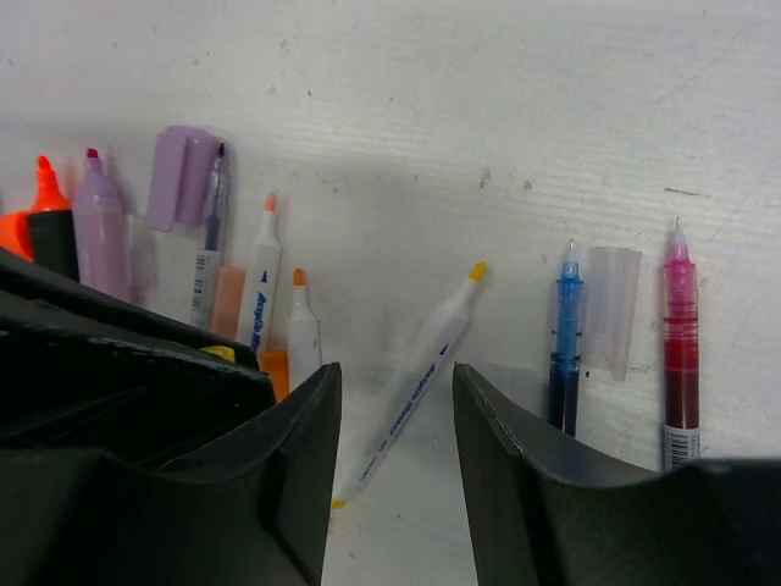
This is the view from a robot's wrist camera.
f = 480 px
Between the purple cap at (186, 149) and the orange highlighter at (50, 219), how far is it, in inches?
3
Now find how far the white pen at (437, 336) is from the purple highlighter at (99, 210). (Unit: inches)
6
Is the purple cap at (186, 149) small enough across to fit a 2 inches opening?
Yes
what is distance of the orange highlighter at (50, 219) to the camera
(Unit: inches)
9
